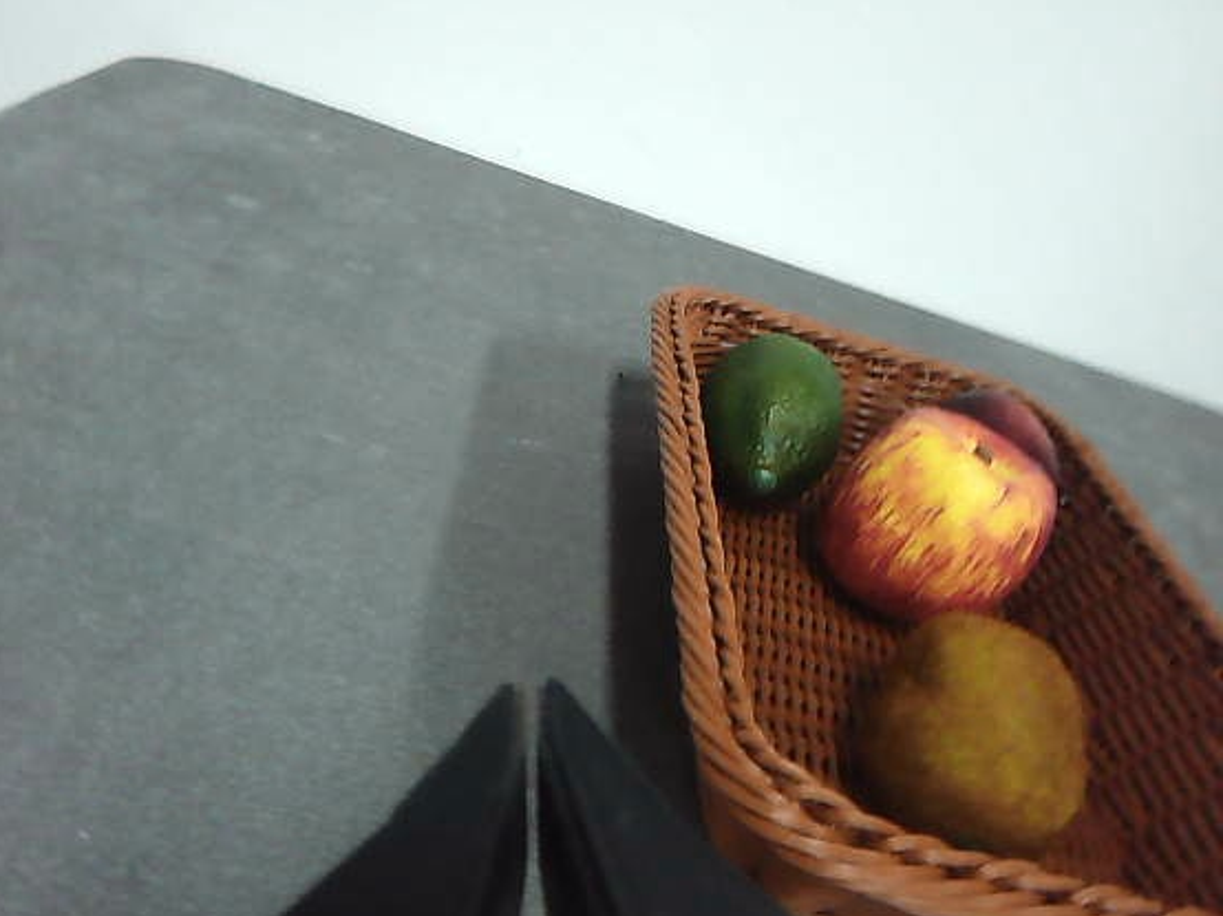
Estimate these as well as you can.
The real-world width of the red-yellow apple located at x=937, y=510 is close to 6.6 cm.
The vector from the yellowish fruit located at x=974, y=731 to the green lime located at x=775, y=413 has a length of 14.4 cm.
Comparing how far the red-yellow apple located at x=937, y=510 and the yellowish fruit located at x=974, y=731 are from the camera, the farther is the red-yellow apple.
